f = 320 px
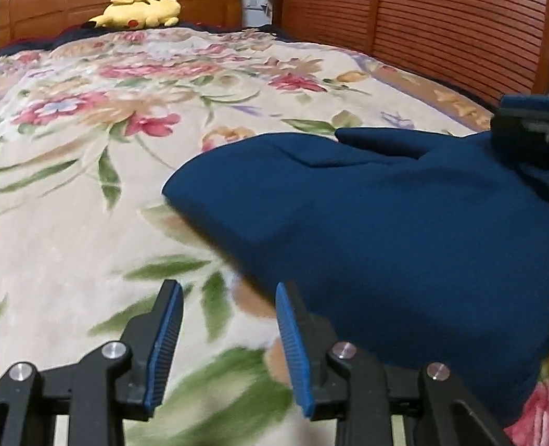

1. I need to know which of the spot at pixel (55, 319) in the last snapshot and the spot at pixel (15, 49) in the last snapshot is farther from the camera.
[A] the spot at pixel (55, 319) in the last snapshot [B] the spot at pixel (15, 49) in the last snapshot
B
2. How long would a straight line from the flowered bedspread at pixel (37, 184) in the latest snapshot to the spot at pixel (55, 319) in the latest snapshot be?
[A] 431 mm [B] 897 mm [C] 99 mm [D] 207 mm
D
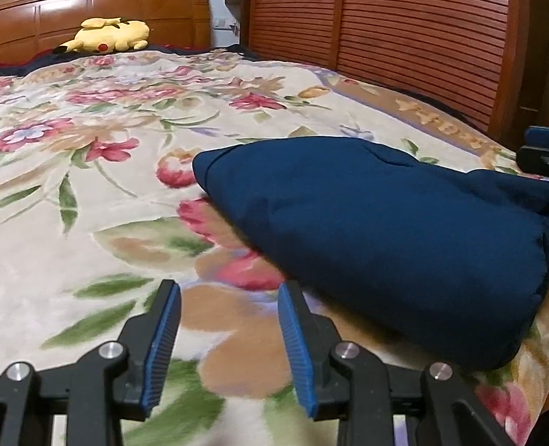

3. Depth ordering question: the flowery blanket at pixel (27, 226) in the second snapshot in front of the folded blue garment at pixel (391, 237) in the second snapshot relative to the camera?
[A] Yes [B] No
B
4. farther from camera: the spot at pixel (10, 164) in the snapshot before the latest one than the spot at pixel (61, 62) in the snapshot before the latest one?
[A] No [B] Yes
A
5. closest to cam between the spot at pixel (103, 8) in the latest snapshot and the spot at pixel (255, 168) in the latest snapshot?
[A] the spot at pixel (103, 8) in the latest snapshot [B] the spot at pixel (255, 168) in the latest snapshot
B
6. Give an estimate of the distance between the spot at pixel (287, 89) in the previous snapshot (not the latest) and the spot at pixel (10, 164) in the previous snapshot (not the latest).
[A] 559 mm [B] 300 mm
A
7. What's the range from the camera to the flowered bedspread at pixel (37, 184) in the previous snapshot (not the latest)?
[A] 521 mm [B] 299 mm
B
